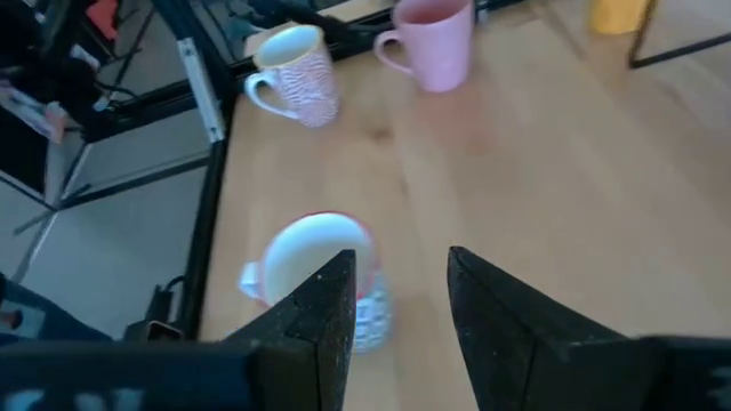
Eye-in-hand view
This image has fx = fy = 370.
1. When the blue-flowered mug at pixel <323, 233> is moved to the handle at pixel <390, 34>, is the motion up or down in the image?
(A) up
(B) down
A
2. In the direction the gripper is pointing, would moving 60 cm leave the fingertips short of the handle at pixel <390, 34>?
(A) Yes
(B) No
B
3. Depth check: is the blue-flowered mug at pixel <323, 233> closer to or farther from the camera than the handle at pixel <390, 34> is? Choose closer or farther.
(A) closer
(B) farther
A
